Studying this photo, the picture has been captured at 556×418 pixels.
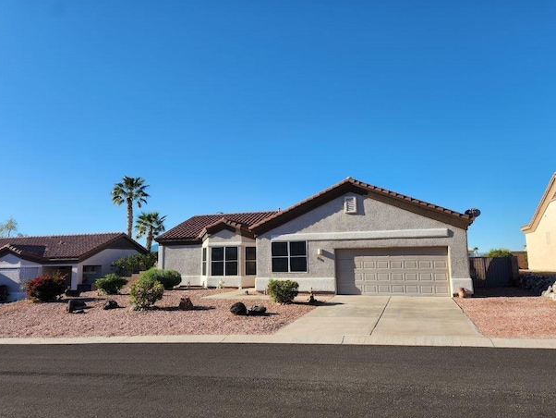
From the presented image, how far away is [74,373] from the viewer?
763 cm

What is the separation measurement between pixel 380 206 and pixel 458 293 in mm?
5213

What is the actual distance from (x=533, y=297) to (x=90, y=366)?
1676 centimetres

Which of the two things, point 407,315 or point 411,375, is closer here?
point 411,375

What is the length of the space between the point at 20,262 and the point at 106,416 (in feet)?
108

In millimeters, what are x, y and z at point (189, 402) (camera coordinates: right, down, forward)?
(-1293, 2845, 5707)

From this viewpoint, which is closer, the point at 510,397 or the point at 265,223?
the point at 510,397

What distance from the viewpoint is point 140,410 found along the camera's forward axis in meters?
5.51

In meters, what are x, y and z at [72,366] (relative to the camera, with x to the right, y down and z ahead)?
(-4.29, 3.30, 8.16)

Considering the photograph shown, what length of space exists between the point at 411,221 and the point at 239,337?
1133 centimetres

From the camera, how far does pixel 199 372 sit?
7.27m

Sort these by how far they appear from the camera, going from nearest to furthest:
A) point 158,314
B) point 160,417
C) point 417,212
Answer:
point 160,417, point 158,314, point 417,212

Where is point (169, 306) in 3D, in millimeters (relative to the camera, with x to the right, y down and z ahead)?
(-4559, 4111, 16412)

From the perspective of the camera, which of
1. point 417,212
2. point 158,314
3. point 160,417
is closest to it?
point 160,417

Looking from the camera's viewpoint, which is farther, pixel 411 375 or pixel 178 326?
pixel 178 326

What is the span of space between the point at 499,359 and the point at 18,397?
8.46m

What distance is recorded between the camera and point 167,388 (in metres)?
6.37

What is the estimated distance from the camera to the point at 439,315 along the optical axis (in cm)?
1257

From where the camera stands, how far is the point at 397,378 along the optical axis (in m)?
6.39

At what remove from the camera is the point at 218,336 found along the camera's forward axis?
10.6 meters

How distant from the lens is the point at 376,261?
18.8 meters

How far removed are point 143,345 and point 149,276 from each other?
42.7 ft

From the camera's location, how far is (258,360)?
7.96 metres
